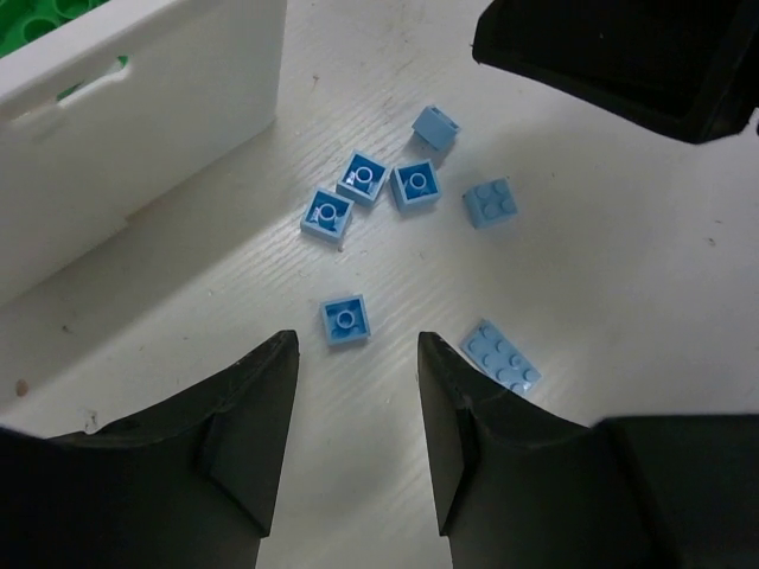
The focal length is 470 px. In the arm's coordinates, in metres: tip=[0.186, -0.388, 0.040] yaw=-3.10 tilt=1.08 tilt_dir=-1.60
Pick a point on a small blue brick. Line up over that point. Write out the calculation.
Small blue brick: at (344, 314)
Where the gripper would land: (355, 347)
Offset right in the picture ≈ -0.004 m
Offset up in the picture ≈ 0.012 m
Picture right, in the arm's axes = (cos(yaw), sin(yaw)) = (cos(-3.10), sin(-3.10)) = (-0.999, -0.042)
Picture up, in the arm's axes = (-sin(yaw), cos(yaw)) = (0.042, -0.999)
Move = offset right * picture right + offset up * picture up = -0.004 * (-0.999, -0.042) + 0.012 * (0.042, -0.999) = (0.005, -0.012) m
Target = tip + move = (0.186, -0.388) + (0.005, -0.012) = (0.191, -0.400) m
Distance to move = sqrt(0.005^2 + (-0.012)^2) = 0.013 m
Already lined up (within 0.02 m)? 0.013 < 0.02, so yes
